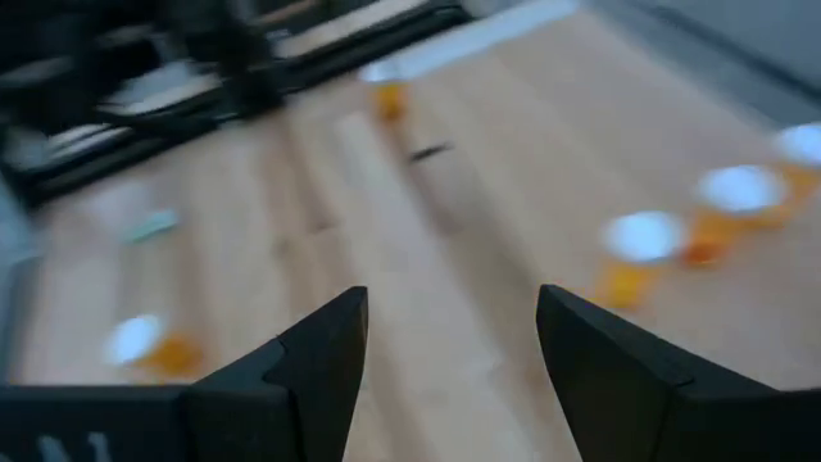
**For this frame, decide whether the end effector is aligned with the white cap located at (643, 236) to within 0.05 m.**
no

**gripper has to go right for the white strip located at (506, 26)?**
yes

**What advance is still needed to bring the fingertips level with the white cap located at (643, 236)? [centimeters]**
Approx. 8.4 cm.

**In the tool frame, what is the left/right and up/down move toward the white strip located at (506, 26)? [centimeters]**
It's 8.0 cm to the right and 10.5 cm up.

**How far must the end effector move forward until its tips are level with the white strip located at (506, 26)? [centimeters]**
36.8 cm ahead.

